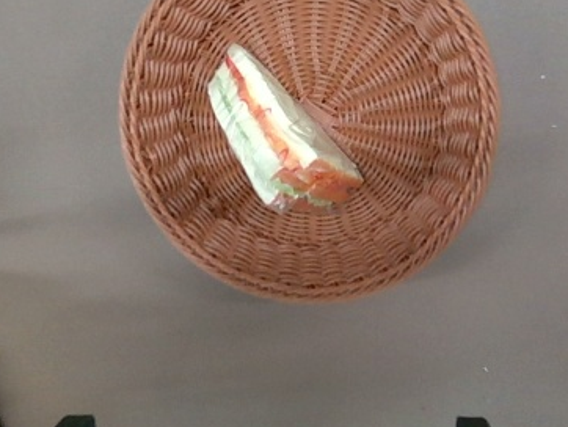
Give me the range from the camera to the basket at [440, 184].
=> 49.8cm
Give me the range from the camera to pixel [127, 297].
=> 58.6cm
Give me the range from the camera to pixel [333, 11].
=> 48.7cm
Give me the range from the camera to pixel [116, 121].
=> 54.2cm
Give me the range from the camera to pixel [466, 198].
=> 47.2cm
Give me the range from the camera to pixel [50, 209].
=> 57.0cm
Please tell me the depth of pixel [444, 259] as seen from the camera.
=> 54.4cm
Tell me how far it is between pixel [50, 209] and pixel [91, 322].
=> 11.5cm
